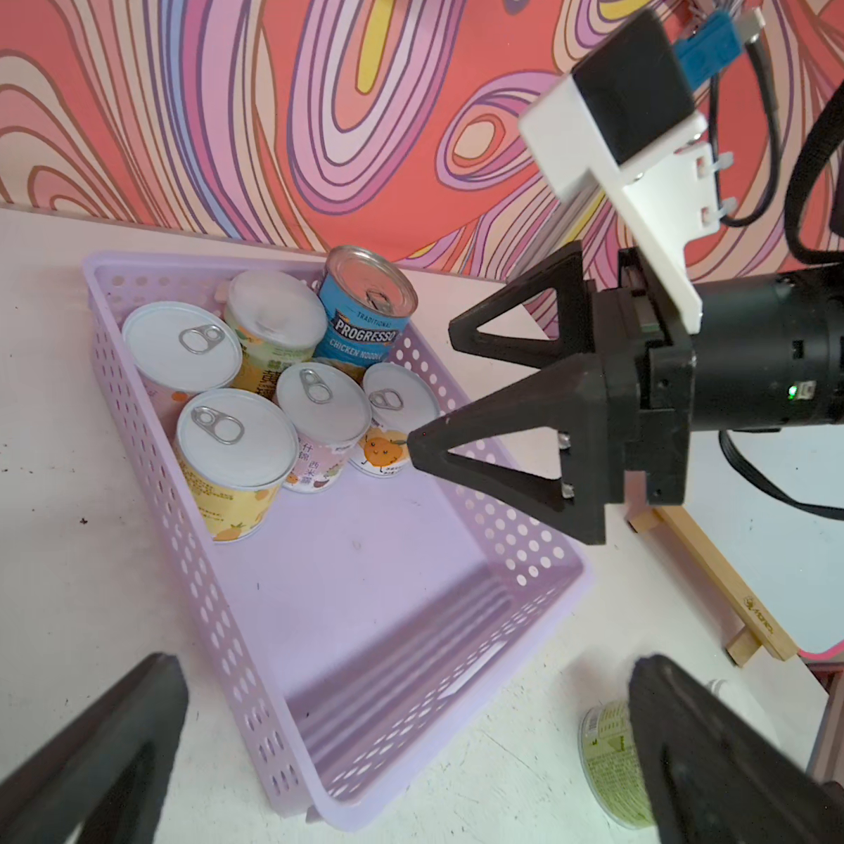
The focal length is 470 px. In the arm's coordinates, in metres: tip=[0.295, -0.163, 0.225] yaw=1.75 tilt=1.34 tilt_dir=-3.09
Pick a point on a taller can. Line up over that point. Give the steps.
Taller can: at (361, 329)
Spot straight below the gripper: below the picture
Gap right in the picture ≈ 0.018 m
Gap up in the picture ≈ 0.288 m
Picture right, in the arm's axes = (cos(yaw), sin(yaw)) = (cos(1.75), sin(1.75)) = (-0.178, 0.984)
Picture up, in the arm's axes = (-sin(yaw), cos(yaw)) = (-0.984, -0.178)
Move = gap right × picture right + gap up × picture up = 0.018 × (-0.178, 0.984) + 0.288 × (-0.984, -0.178) = (-0.287, -0.034) m
Goal = tip + move = (0.295, -0.163) + (-0.287, -0.034) = (0.008, -0.197) m
Length of the move = √((-0.287)² + (-0.034)²) = 0.289 m
Lined up to begin with (within 0.02 m)? 0.289 ≥ 0.02, so no
